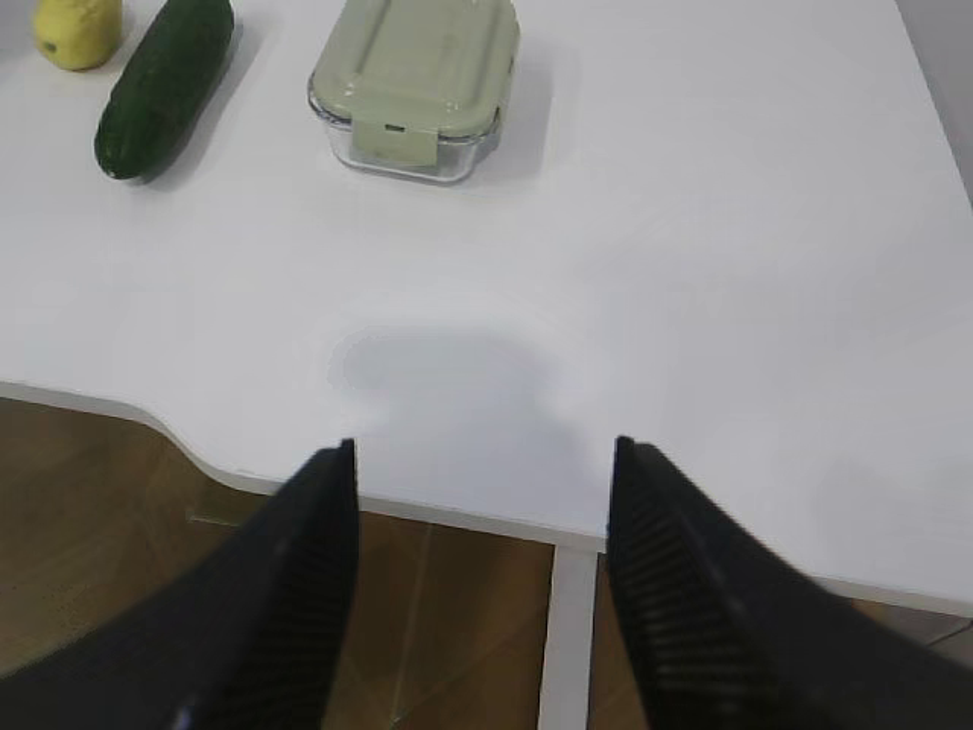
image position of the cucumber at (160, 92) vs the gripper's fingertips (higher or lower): higher
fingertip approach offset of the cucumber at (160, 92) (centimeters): 34.0
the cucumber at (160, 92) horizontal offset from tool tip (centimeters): left 17.2
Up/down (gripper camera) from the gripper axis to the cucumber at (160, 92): up
